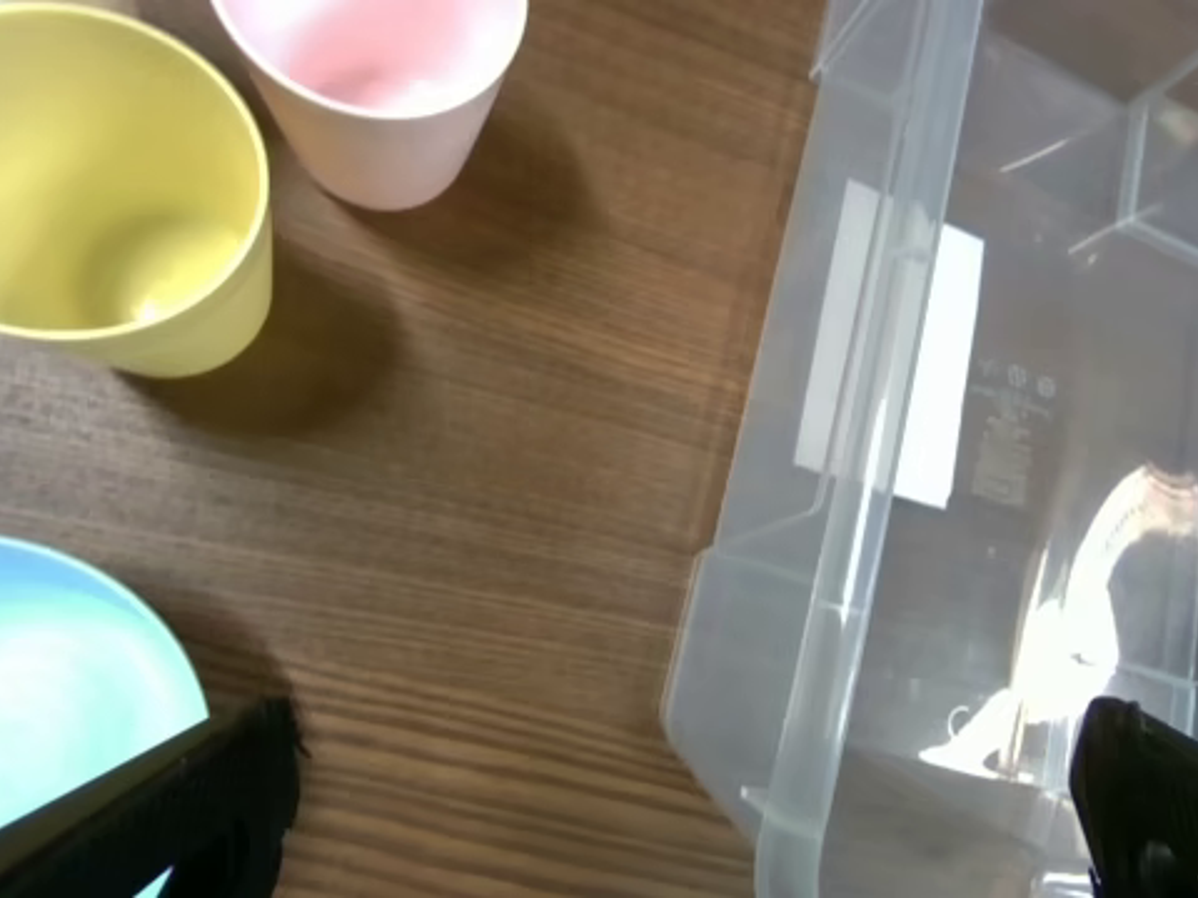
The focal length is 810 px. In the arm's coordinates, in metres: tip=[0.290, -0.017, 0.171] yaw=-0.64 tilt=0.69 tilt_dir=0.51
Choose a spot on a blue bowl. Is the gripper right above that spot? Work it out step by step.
Blue bowl: pixel (43, 674)
Going straight down, the gripper lands at: (506, 635)
Error right in the picture ≈ -0.129 m
Error up in the picture ≈ -0.011 m
Picture right, in the arm's axes = (cos(yaw), sin(yaw)) = (cos(-0.64), sin(-0.64)) = (0.802, -0.597)
Picture up, in the arm's axes = (-sin(yaw), cos(yaw)) = (0.597, 0.802)
Move = error right × picture right + error up × picture up = -0.129 × (0.802, -0.597) + (-0.011) × (0.597, 0.802) = (-0.110, 0.068) m
Goal = tip + move = (0.290, -0.017) + (-0.110, 0.068) = (0.180, 0.051) m
Length of the move = √((-0.110)² + 0.068²) = 0.129 m
Lined up (within 0.02 m)? 0.129 ≥ 0.02, so no
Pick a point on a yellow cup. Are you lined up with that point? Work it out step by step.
Yellow cup: pixel (81, 228)
Going straight down, the gripper lands at: (506, 635)
Error right in the picture ≈ -0.129 m
Error up in the picture ≈ 0.117 m
Picture right, in the arm's axes = (cos(yaw), sin(yaw)) = (cos(-0.64), sin(-0.64)) = (0.802, -0.597)
Picture up, in the arm's axes = (-sin(yaw), cos(yaw)) = (0.597, 0.802)
Move = error right × picture right + error up × picture up = -0.129 × (0.802, -0.597) + 0.117 × (0.597, 0.802) = (-0.034, 0.171) m
Goal = tip + move = (0.290, -0.017) + (-0.034, 0.171) = (0.256, 0.154) m
Length of the move = √((-0.034)² + 0.171²) = 0.174 m
Lined up (within 0.02 m)? 0.174 ≥ 0.02, so no
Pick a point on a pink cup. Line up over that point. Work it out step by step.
Pink cup: pixel (375, 71)
Going straight down, the gripper lands at: (506, 635)
Error right in the picture ≈ -0.055 m
Error up in the picture ≈ 0.190 m
Picture right, in the arm's axes = (cos(yaw), sin(yaw)) = (cos(-0.64), sin(-0.64)) = (0.802, -0.597)
Picture up, in the arm's axes = (-sin(yaw), cos(yaw)) = (0.597, 0.802)
Move = error right × picture right + error up × picture up = -0.055 × (0.802, -0.597) + 0.190 × (0.597, 0.802) = (0.069, 0.185) m
Goal = tip + move = (0.290, -0.017) + (0.069, 0.185) = (0.359, 0.168) m
Length of the move = √(0.069² + 0.185²) = 0.197 m
Lined up already (within 0.02 m)? 0.197 ≥ 0.02, so no
